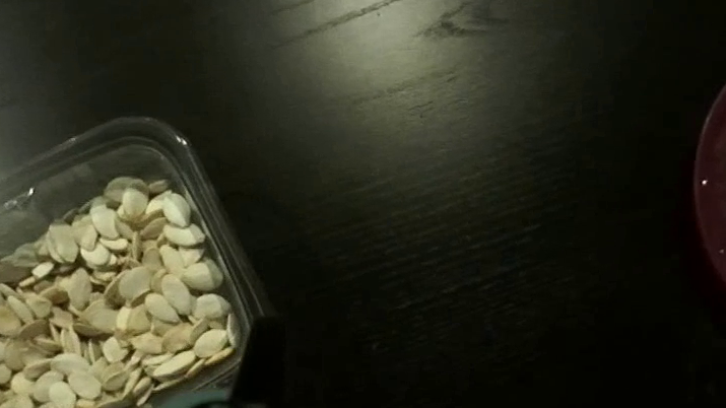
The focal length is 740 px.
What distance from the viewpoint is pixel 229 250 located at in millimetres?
351

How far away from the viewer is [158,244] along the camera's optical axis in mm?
367

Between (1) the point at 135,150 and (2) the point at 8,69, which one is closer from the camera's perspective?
(1) the point at 135,150

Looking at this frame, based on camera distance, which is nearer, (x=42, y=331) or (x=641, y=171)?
(x=42, y=331)

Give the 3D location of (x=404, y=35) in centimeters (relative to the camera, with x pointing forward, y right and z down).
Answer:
(43.7, 2.3, -9.6)

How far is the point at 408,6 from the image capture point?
17.37 inches

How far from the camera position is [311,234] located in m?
0.409

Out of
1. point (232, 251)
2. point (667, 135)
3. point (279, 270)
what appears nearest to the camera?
point (232, 251)

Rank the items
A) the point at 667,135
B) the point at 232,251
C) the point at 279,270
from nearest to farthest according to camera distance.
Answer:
the point at 232,251
the point at 279,270
the point at 667,135

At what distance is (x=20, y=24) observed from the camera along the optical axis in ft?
1.402

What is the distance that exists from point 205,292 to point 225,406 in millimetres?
259

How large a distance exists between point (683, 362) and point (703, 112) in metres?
0.143

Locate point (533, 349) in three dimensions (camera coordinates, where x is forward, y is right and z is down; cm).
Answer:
(40.1, 9.2, 7.9)

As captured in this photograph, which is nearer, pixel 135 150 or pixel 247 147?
pixel 135 150

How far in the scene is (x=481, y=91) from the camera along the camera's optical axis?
1.418 ft

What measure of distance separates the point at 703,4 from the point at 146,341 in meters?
0.366

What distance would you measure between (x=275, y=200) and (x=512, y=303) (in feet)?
0.465

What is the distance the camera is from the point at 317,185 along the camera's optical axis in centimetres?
41.6

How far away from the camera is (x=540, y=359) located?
0.400 m

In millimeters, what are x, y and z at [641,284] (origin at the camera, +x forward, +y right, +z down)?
(412, 153, 45)

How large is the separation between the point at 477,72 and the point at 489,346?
0.156 m

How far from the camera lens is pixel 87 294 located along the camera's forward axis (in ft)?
1.219

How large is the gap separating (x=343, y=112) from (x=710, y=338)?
0.297 metres
